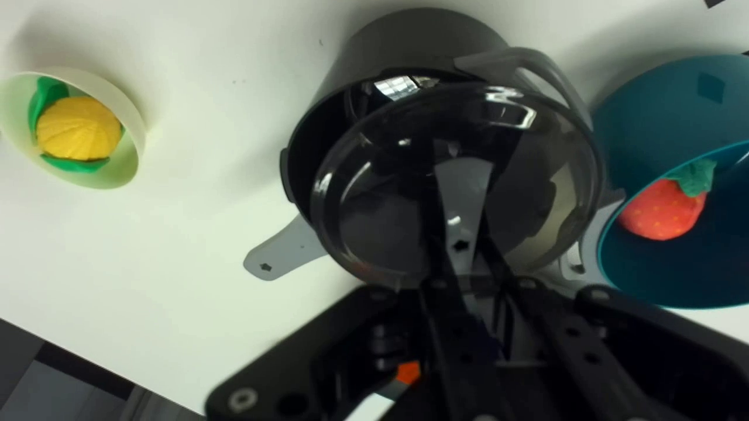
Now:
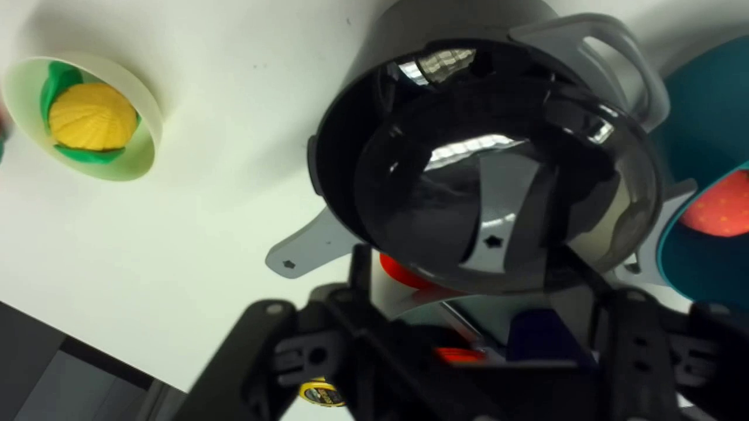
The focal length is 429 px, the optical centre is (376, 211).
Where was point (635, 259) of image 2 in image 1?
[580, 261]
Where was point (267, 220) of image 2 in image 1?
[247, 226]
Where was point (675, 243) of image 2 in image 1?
[619, 246]
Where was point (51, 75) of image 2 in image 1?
[39, 89]
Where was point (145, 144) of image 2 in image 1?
[129, 154]
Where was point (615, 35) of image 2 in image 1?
[542, 68]
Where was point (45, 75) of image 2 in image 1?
[33, 89]
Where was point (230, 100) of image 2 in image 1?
[211, 113]
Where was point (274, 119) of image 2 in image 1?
[253, 131]
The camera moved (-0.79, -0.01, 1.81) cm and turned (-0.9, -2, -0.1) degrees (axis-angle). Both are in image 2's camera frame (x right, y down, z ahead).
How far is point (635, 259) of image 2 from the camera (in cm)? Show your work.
In image 1: (580, 261)
Lens distortion: small
With the camera's turn undone = (580, 261) rotated by (0.9, 2, 0.1) degrees = (598, 255)
Disparity in x = 598 - 635 = -37 px
Pixels from centre = 598 - 376 = 222 px
Depth = (focal length * move right - pixels from centre * move ahead) / disparity = (429 * (-0.79) - 222 * 1.81) / (-37) = (-338.91 - 401.82) / (-37) = -740.73 / (-37) = 20.0 cm
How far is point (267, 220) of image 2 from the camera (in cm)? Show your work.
In image 1: (247, 226)
Lens distortion: small
With the camera's turn undone = (247, 226) rotated by (0.9, 2, 0.1) degrees = (263, 219)
Disparity in x = 263 - 267 = -4 px, too small to triangulate
Depth by eye ~ 33.1 cm
